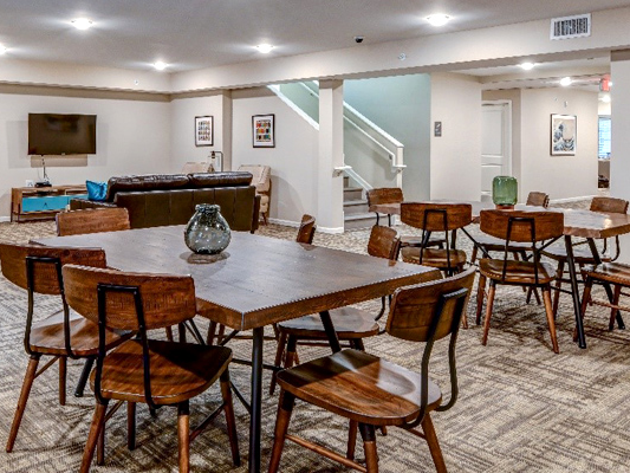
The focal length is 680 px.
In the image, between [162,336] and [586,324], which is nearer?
[162,336]

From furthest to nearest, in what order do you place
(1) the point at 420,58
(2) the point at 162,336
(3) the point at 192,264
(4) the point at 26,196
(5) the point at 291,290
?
(4) the point at 26,196 → (1) the point at 420,58 → (2) the point at 162,336 → (3) the point at 192,264 → (5) the point at 291,290

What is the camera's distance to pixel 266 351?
3620 millimetres

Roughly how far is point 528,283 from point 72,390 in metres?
2.52

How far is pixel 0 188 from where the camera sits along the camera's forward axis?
9725 millimetres

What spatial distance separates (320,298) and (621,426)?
1.63 m

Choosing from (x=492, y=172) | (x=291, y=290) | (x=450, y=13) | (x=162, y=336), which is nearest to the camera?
(x=291, y=290)

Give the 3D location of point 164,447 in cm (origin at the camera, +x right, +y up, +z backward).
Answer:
(-57, -79, -251)

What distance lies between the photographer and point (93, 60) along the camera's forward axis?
9278 mm

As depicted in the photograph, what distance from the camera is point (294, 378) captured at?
2.07 metres

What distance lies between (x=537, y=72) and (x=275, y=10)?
5.63m

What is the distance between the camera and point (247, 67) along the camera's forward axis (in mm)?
9391

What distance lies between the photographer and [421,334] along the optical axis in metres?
1.87

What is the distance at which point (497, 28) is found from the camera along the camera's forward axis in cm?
673

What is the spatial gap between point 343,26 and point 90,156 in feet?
18.1

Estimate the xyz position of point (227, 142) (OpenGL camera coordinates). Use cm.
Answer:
(-138, 147, -1054)

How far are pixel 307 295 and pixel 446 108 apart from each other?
8981 millimetres

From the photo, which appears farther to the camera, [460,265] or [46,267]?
[460,265]

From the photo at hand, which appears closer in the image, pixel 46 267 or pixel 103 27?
pixel 46 267

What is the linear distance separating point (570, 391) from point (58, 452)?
2.30m

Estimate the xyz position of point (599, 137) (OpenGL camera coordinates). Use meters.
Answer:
(6.31, 2.21, -16.02)

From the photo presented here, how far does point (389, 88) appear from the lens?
10.9 meters

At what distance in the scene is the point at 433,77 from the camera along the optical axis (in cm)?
1026
